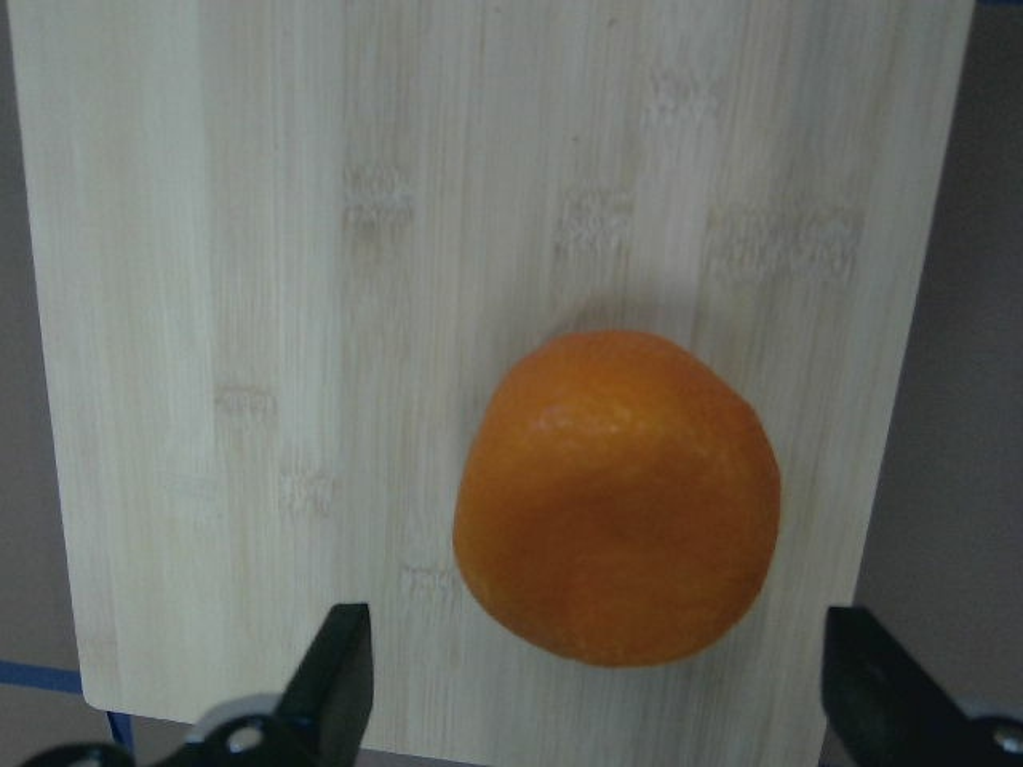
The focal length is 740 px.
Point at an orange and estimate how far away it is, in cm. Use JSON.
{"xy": [619, 494], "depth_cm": 14.0}
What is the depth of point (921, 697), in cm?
11.1
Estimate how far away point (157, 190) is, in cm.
20.0
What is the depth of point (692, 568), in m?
0.142
